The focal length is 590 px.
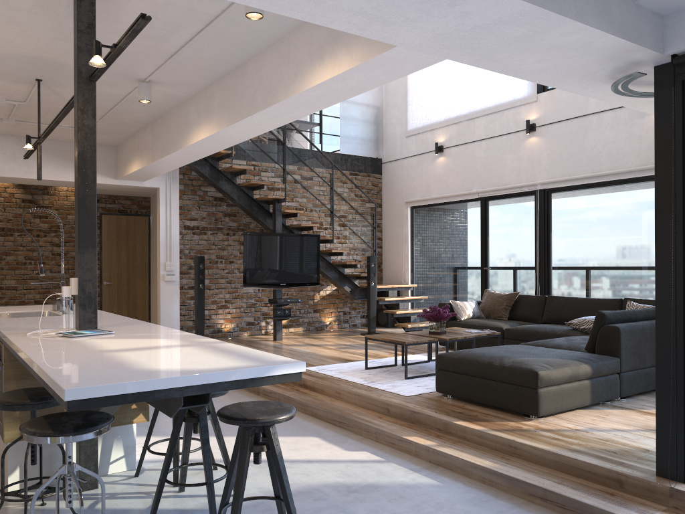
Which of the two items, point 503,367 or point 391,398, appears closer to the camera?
point 503,367

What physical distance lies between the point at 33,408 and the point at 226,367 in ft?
4.38

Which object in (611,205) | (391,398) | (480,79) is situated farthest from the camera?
(480,79)

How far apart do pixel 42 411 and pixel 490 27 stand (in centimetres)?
310

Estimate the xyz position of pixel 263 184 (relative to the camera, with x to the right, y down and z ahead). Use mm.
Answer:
(-1097, -1131, 8209)

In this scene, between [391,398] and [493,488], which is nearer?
[493,488]

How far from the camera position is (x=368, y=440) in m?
4.28

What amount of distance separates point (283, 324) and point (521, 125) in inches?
180

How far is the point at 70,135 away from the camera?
23.7ft

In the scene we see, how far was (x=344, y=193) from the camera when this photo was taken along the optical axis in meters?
8.86

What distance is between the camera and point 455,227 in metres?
9.13

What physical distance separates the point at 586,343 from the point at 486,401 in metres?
1.09

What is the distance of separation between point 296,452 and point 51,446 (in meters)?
1.51

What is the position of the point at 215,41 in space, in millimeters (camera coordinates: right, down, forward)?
(-911, -1603, 4241)

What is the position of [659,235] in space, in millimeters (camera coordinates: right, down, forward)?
(1578, -150, 2956)

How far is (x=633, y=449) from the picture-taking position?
3.40m

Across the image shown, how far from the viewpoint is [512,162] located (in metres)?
8.13

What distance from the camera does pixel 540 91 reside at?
25.6ft

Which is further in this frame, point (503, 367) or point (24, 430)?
point (503, 367)

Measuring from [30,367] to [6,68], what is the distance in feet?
11.3

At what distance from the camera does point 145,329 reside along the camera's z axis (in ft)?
11.0

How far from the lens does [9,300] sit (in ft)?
28.7

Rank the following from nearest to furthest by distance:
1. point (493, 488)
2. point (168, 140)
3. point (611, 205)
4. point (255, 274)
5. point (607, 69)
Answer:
point (607, 69) → point (493, 488) → point (168, 140) → point (611, 205) → point (255, 274)
